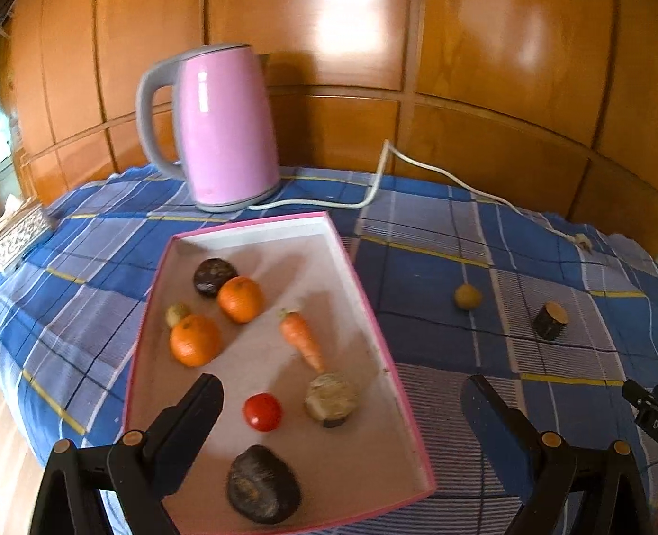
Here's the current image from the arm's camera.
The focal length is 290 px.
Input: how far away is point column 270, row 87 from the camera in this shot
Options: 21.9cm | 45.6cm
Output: 45.6cm
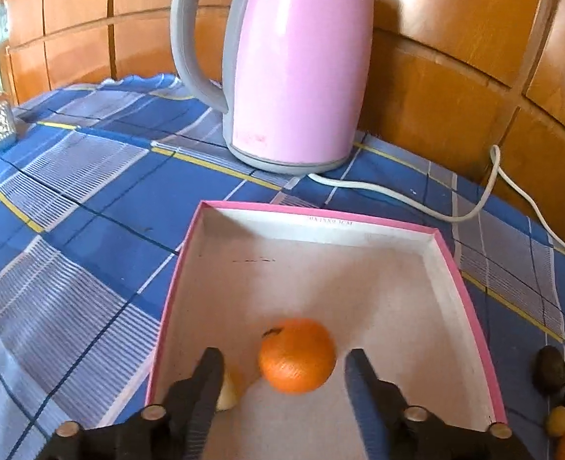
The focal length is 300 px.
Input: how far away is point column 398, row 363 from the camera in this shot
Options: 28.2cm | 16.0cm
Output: 16.0cm
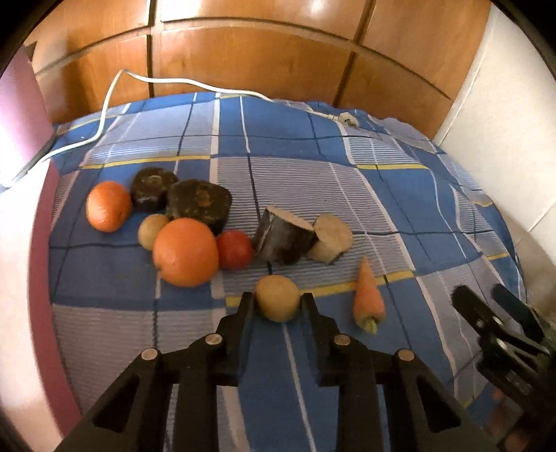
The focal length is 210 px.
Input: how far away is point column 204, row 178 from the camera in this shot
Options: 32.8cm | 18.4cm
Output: 18.4cm
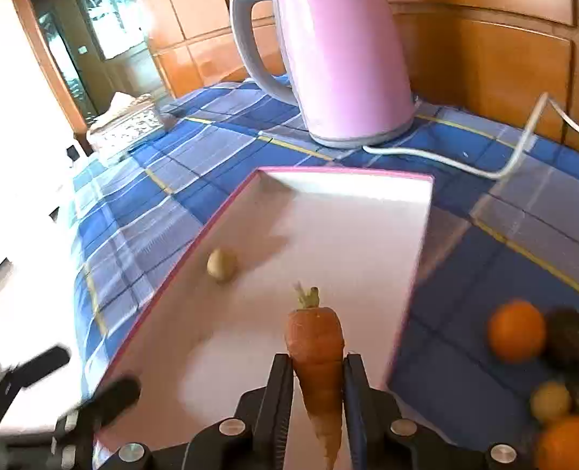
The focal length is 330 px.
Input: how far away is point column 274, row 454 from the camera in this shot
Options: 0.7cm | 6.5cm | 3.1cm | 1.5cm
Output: 6.5cm
